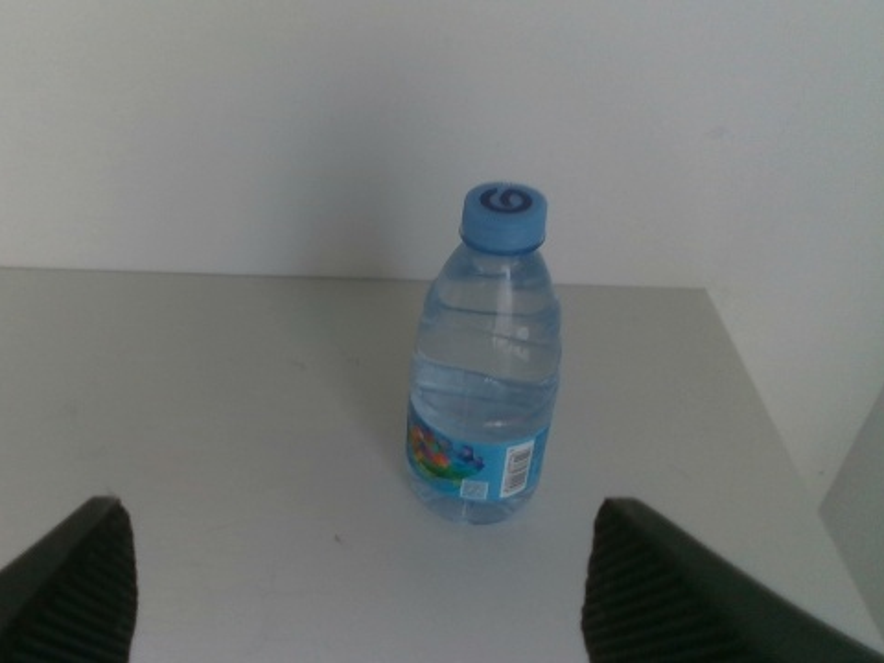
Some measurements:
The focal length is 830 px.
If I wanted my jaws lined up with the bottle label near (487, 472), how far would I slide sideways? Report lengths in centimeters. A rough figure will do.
right by 7 centimeters

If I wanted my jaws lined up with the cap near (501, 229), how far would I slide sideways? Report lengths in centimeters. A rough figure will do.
right by 6 centimeters

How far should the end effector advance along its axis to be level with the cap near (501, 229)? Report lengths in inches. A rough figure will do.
9 inches

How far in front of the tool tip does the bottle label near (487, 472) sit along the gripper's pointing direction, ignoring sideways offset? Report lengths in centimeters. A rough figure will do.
23 centimeters

